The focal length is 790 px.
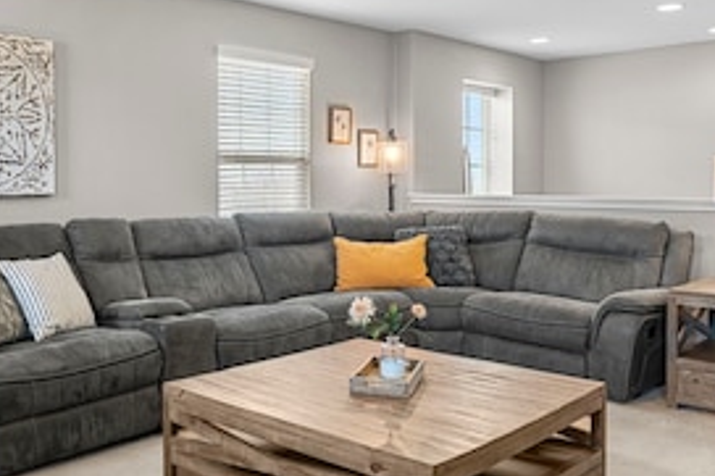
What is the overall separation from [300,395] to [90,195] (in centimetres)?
236

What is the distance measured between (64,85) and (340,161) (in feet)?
8.19

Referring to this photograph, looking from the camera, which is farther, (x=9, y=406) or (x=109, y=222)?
(x=109, y=222)

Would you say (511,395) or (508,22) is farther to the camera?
(508,22)

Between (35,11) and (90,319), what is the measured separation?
1.76 metres

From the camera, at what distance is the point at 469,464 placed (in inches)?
88.0

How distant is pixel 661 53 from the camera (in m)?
7.72

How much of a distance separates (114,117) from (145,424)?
193cm

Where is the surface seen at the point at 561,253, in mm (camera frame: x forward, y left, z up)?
(5399, -1301, -84)

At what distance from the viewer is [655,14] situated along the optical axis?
6.20 metres

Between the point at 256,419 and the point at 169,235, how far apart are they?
2245 millimetres

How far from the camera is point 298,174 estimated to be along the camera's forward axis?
594 centimetres

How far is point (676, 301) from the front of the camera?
4.36 meters

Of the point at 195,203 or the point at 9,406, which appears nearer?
the point at 9,406

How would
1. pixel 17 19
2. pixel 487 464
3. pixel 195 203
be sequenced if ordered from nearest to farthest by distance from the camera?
pixel 487 464
pixel 17 19
pixel 195 203

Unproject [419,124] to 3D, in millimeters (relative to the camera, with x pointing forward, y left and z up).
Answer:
(6728, -492, 967)

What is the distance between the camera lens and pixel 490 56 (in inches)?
301

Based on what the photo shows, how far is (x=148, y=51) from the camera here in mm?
4762

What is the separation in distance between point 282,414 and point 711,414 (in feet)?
8.68

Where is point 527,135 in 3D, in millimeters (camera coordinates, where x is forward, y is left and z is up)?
(8300, -1689, 1071)

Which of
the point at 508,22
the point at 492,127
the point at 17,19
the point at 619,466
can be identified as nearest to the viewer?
the point at 619,466

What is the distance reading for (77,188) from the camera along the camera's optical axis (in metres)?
4.42

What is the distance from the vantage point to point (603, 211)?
5.54 metres
